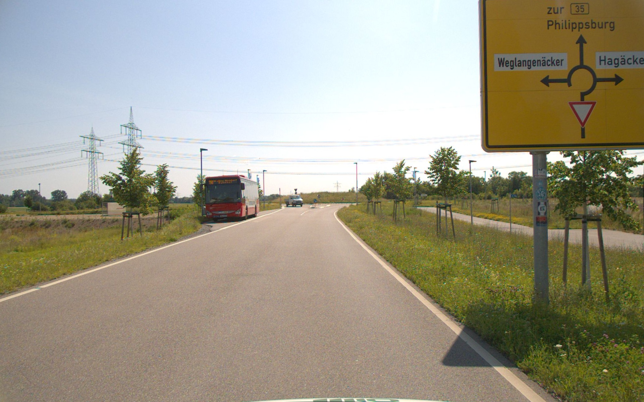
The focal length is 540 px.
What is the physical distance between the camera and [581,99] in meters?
8.71

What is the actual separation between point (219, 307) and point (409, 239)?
12043mm

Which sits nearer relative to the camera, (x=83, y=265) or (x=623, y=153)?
(x=623, y=153)

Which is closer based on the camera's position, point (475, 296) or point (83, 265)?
point (475, 296)

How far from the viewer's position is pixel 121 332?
6058mm

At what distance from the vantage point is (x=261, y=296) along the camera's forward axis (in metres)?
8.37

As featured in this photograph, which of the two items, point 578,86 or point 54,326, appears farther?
point 578,86

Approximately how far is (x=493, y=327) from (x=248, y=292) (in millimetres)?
4090

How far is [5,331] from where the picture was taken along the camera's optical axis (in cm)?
618

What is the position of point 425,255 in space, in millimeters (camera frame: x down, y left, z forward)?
(1310, -2336, 12832)

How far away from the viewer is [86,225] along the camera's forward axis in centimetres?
6798

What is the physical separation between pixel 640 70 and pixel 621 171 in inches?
96.5

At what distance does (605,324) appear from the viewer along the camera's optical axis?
6.09 m

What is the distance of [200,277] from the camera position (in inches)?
407

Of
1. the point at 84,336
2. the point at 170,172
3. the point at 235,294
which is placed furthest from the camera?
the point at 170,172

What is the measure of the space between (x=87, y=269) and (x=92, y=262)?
1110 millimetres

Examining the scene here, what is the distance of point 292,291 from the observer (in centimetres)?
890

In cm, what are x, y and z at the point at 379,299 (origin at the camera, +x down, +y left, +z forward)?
(150, -81, 841)

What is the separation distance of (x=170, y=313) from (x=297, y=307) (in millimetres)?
1715

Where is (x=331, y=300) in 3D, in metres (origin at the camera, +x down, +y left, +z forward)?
(1.48, -0.06, 8.14)

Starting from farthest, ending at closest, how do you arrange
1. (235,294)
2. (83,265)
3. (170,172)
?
(170,172) → (83,265) → (235,294)

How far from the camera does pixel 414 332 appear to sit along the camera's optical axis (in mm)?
6206

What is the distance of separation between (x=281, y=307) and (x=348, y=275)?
341 cm
